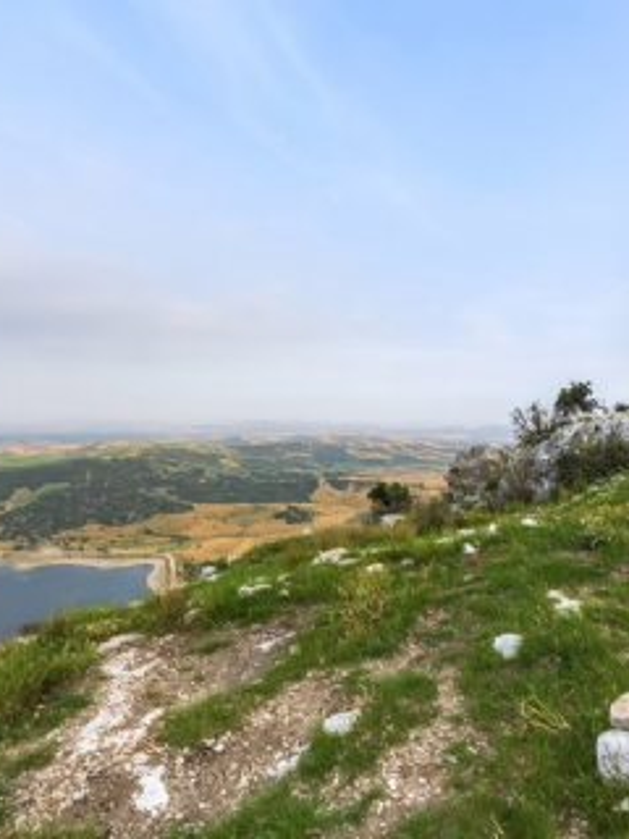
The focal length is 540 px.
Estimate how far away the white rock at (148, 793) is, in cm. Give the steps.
Edge pixels: (151, 766), (151, 814)
Actual size ≈ 34.4 cm
Apparent size = 814 - 766 = 48 px
Distance = focal length · actual size / apparent size = 540 · 34.4 / 48 = 387.0 cm
